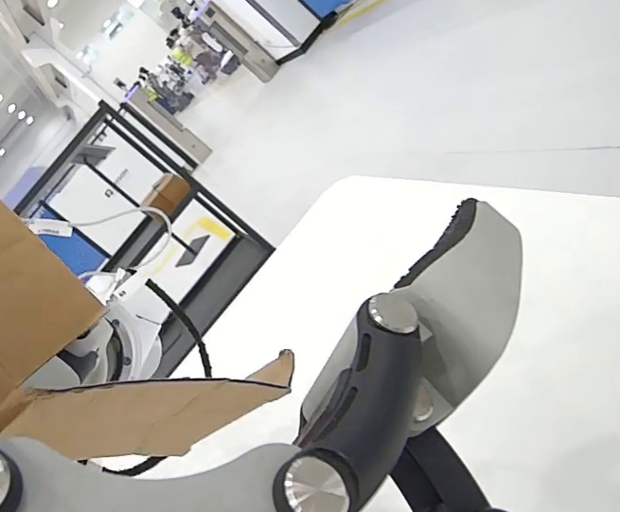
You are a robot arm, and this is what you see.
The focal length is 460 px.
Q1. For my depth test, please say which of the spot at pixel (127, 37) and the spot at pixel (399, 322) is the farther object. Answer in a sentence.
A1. It's the spot at pixel (127, 37).

